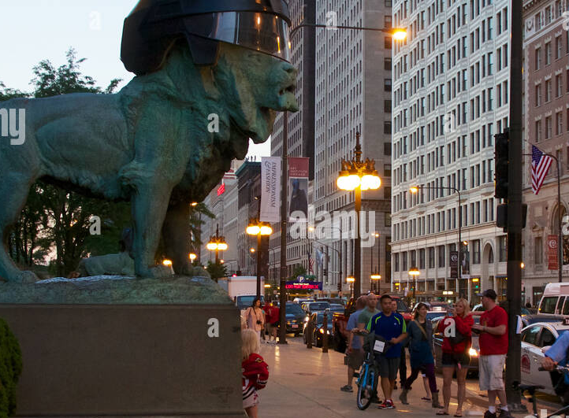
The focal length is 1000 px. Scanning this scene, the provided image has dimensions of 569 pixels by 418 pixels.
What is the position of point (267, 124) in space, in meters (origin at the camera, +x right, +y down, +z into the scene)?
(-0.17, -0.87, 10.47)

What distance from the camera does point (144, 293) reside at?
31.6ft

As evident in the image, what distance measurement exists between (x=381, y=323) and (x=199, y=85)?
308 inches

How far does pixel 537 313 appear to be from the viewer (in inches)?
1198

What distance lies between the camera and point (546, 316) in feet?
87.6

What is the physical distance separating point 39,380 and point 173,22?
3690mm

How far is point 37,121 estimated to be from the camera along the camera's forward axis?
10.0 meters

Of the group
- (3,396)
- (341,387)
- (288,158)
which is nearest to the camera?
(3,396)

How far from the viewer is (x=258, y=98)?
1030 centimetres

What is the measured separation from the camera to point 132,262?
35.8 ft

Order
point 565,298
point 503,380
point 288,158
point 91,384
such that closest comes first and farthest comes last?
point 91,384
point 503,380
point 565,298
point 288,158

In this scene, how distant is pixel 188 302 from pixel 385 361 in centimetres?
762

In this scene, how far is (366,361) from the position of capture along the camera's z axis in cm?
1662

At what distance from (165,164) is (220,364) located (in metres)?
2.05

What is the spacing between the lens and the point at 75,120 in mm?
10047

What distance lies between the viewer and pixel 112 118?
33.2ft

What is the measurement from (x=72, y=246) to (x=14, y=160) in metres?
32.6

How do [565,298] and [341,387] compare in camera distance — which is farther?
[565,298]

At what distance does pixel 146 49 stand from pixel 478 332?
7.99 metres

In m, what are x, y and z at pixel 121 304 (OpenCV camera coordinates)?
(-1.53, 0.90, 9.47)

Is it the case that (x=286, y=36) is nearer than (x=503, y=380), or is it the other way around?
(x=286, y=36)

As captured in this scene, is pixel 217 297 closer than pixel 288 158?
Yes

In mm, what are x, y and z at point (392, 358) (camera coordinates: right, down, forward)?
(1802, 2510, 16618)
